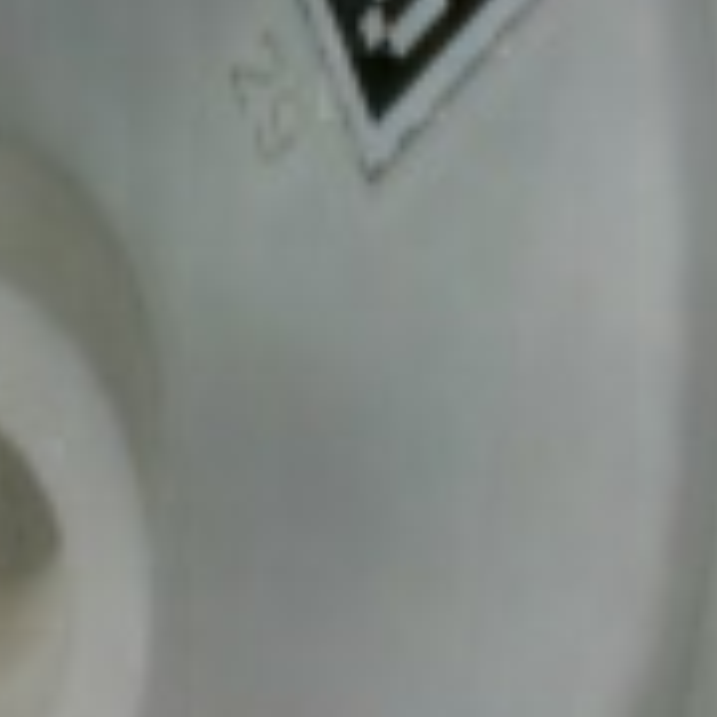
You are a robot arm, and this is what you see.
| pixel (665,242) range from camera | 161 mm |
| pixel (195,713) camera depth | 169 mm |
| pixel (330,354) z-depth | 160 mm |
| pixel (601,211) camera distance | 160 mm |
| pixel (505,171) distance to camera | 158 mm |
| pixel (402,625) range from camera | 169 mm |
| distance pixel (195,713) to pixel (330,354) | 33 mm |
